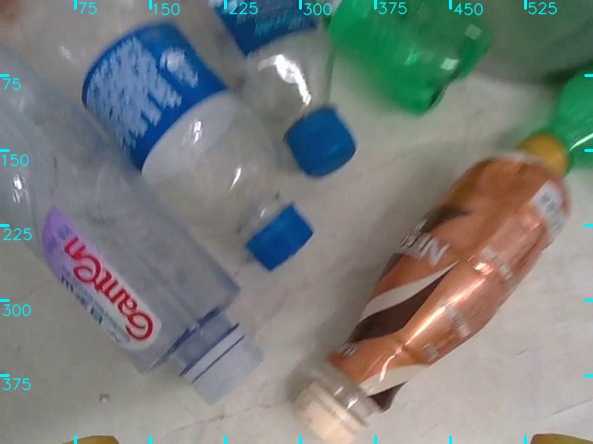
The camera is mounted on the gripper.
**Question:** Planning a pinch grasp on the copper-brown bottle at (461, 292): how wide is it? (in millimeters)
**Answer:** 51

